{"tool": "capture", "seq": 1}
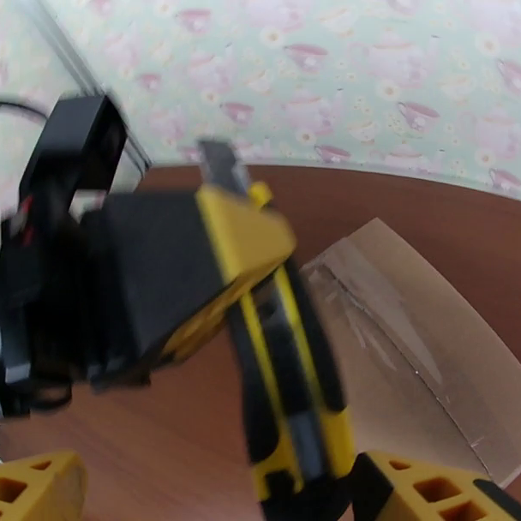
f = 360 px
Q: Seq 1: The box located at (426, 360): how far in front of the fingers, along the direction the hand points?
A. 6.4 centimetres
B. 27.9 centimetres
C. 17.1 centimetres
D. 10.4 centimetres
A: D.
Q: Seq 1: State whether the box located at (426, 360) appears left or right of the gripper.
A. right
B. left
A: A.
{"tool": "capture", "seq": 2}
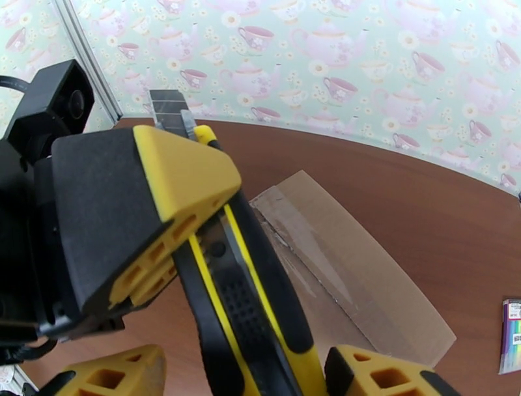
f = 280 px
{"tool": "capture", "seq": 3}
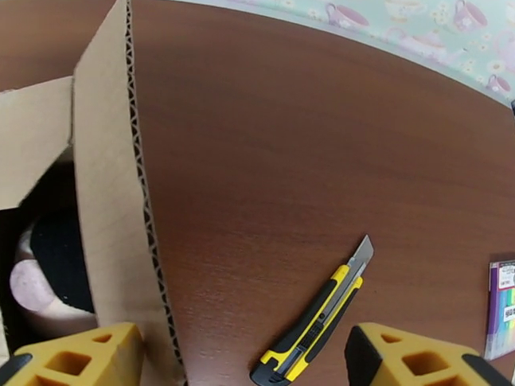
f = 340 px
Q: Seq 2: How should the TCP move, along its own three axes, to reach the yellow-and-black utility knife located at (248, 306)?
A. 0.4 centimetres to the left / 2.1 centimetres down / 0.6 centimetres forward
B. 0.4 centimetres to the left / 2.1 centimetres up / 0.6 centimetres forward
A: B.
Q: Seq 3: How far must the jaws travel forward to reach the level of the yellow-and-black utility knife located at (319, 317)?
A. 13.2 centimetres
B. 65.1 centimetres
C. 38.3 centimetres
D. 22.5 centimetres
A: A.
